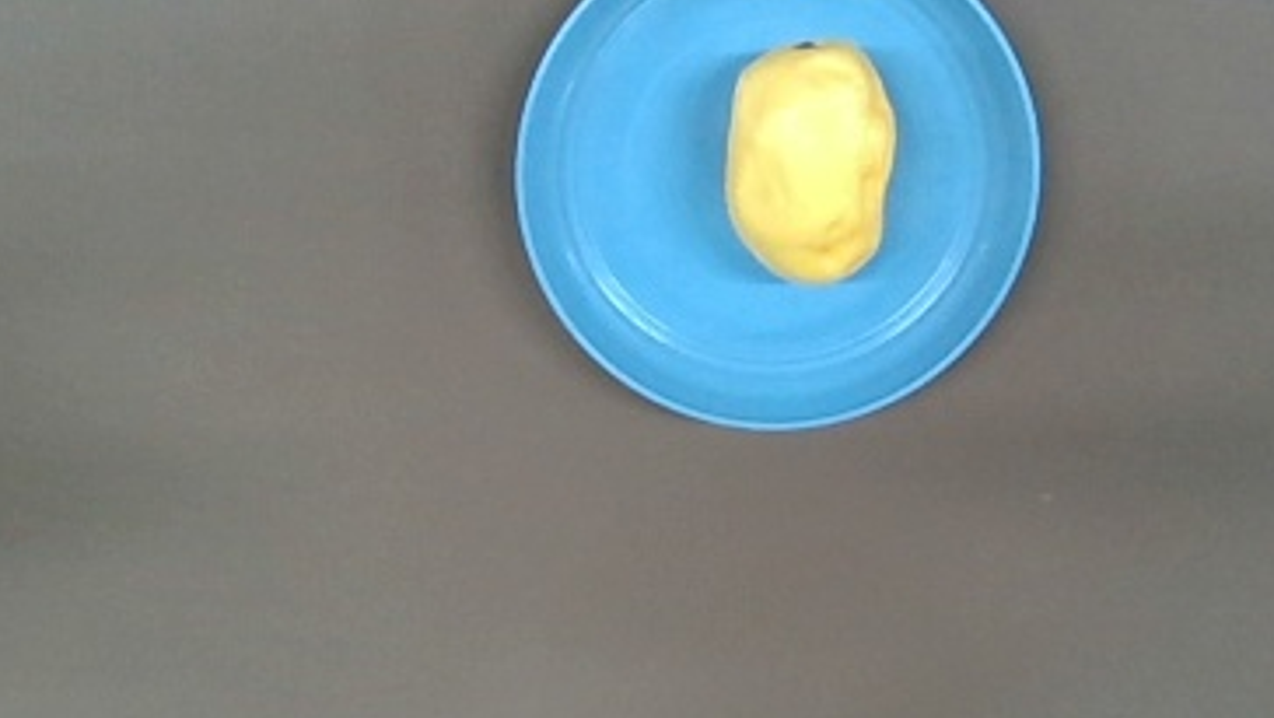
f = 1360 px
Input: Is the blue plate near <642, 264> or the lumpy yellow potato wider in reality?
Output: blue plate
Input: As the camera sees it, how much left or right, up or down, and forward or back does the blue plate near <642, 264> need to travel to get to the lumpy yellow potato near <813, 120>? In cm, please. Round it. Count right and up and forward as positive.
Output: (6, 5, -6)
